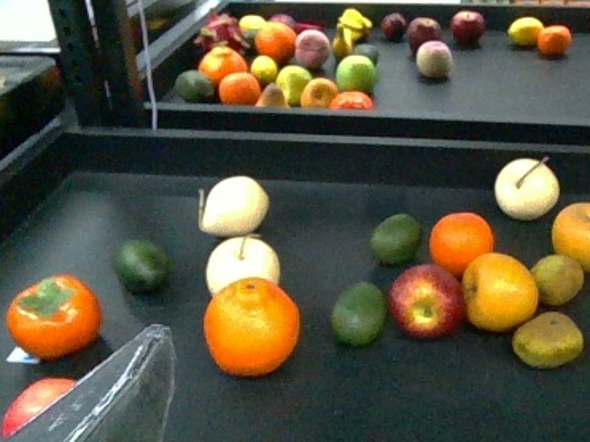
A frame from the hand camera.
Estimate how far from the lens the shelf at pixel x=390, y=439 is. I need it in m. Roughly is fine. about 0.59 m
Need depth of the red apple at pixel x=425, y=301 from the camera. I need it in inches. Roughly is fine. about 27 in
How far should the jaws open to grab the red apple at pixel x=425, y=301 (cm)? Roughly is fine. about 8 cm
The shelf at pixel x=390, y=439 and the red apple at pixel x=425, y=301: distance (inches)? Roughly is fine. about 6 in
